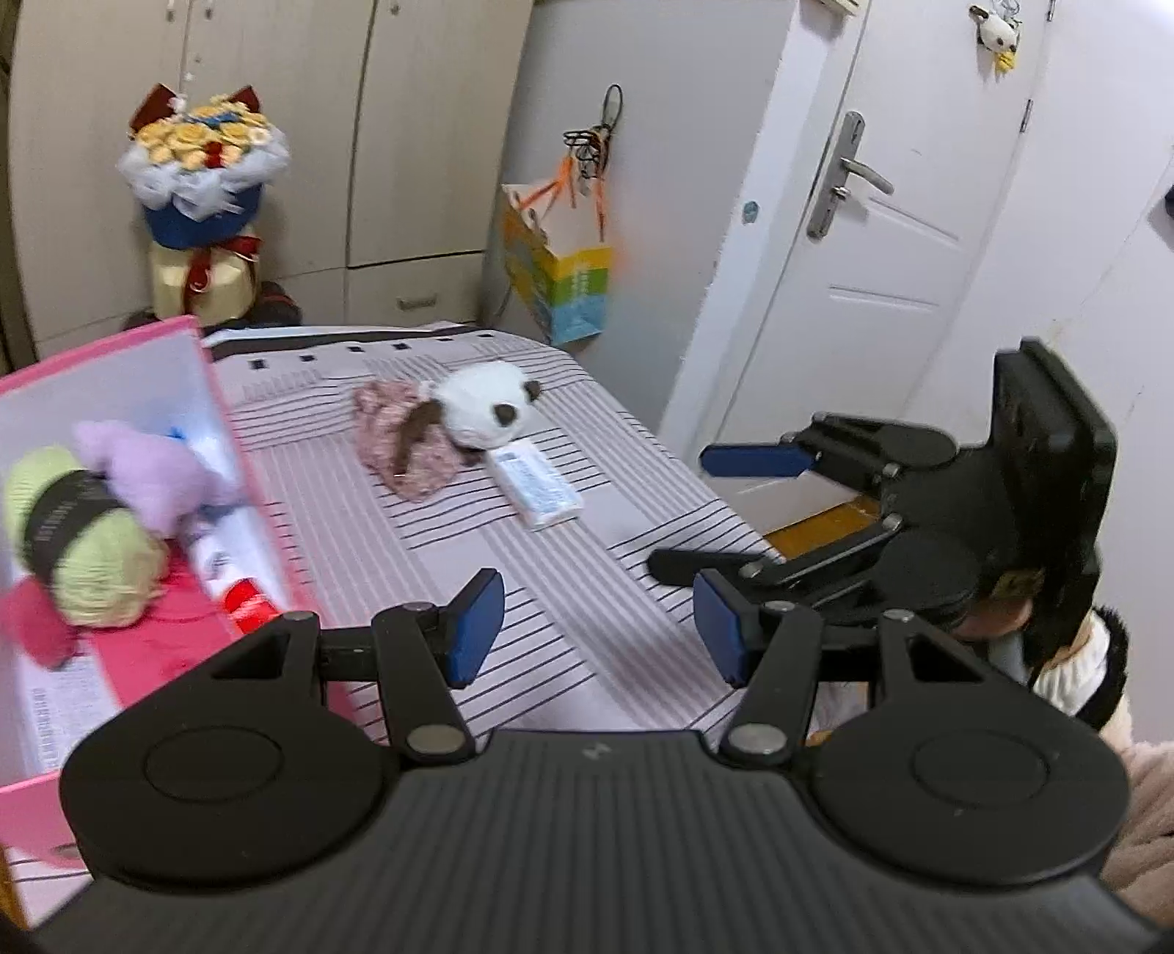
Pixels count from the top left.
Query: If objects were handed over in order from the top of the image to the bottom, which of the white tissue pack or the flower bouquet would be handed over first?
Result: The flower bouquet.
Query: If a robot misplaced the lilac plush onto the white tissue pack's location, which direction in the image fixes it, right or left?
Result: Left.
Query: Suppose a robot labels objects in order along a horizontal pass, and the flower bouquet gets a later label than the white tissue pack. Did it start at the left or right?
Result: Right.
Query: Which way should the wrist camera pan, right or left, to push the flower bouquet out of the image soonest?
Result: Right.
